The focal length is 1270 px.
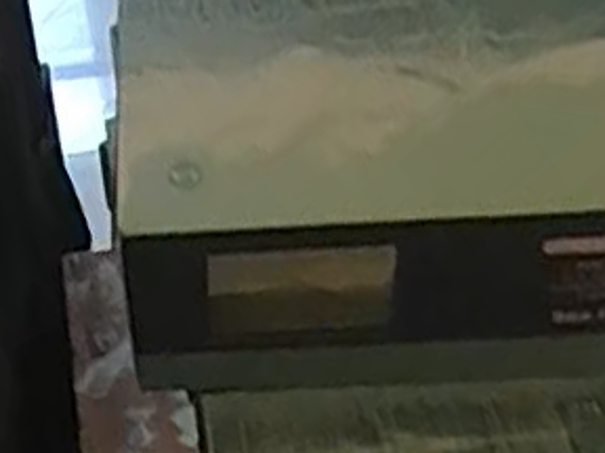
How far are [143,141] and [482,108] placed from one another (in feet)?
0.585

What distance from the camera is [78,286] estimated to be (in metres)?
0.951

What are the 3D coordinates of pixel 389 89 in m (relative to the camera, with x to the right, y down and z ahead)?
(0.046, -0.073, 0.683)

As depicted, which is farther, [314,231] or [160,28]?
[160,28]

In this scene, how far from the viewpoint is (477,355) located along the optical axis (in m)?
0.703

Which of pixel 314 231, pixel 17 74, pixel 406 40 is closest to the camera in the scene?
pixel 314 231

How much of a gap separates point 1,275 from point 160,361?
0.614 feet

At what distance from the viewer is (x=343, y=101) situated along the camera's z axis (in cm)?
67.2

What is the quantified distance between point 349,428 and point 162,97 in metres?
0.207

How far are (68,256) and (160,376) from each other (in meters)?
0.311

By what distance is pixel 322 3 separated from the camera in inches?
29.42

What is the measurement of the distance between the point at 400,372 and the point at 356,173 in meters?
0.118

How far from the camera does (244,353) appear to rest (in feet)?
2.275

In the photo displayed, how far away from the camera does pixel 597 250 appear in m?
0.654

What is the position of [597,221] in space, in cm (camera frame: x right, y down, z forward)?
(14.4, -0.2, 64.1)

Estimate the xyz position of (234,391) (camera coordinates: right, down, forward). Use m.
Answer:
(-0.038, 0.092, 0.707)

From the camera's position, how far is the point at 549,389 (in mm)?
718

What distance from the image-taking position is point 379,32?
718 mm

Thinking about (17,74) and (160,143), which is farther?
(17,74)

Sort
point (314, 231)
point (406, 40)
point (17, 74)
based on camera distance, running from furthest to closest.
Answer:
point (17, 74)
point (406, 40)
point (314, 231)

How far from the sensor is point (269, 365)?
69.8 centimetres

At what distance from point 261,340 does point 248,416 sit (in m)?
0.046

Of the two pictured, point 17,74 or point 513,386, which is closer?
point 513,386
